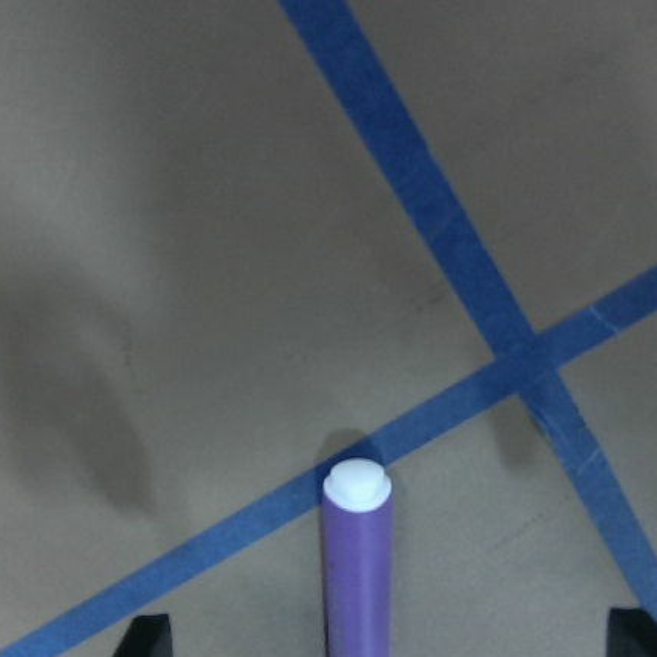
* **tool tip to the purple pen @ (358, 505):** 29 millimeters
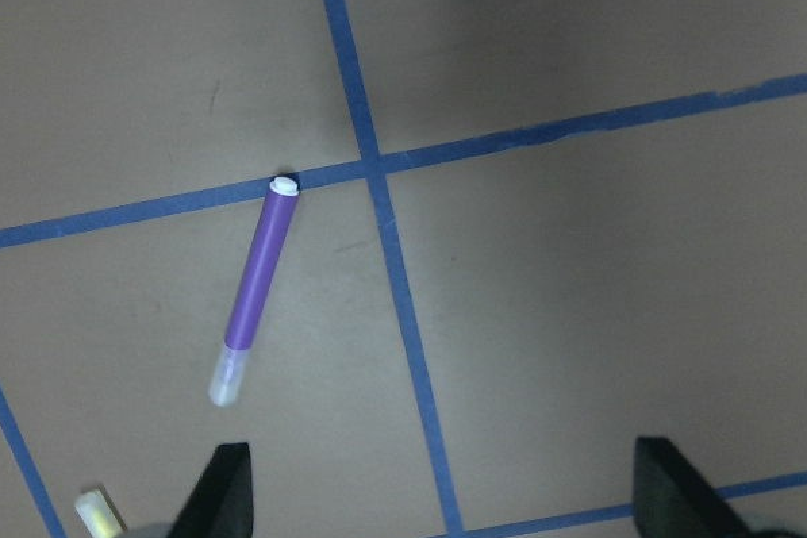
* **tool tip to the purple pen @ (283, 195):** 181 millimeters
